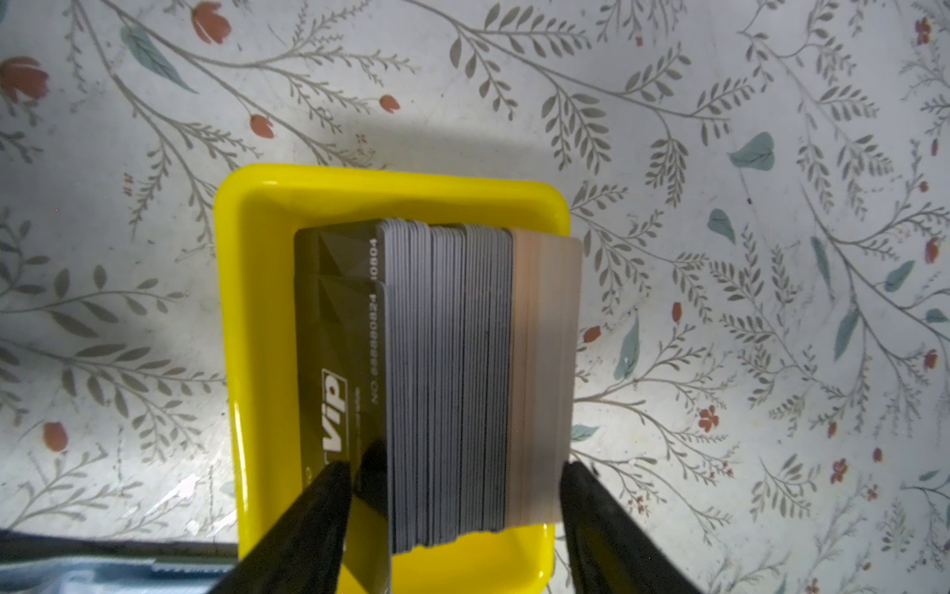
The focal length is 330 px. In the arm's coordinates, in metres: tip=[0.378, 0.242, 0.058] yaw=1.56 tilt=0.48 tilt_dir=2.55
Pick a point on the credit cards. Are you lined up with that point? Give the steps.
Credit cards: at (447, 359)
Going straight down, the gripper lands at: (462, 481)
Offset right in the picture ≈ -0.005 m
Offset up in the picture ≈ 0.035 m
Picture right, in the arm's axes = (cos(yaw), sin(yaw)) = (cos(1.56), sin(1.56)) = (0.011, 1.000)
Picture up, in the arm's axes = (-sin(yaw), cos(yaw)) = (-1.000, 0.011)
Move = offset right * picture right + offset up * picture up = -0.005 * (0.011, 1.000) + 0.035 * (-1.000, 0.011) = (-0.035, -0.005) m
Goal = tip + move = (0.378, 0.242) + (-0.035, -0.005) = (0.343, 0.237) m
Length of the move = sqrt((-0.035)^2 + (-0.005)^2) = 0.035 m
Lined up (within 0.02 m)? 0.035 >= 0.02, so no
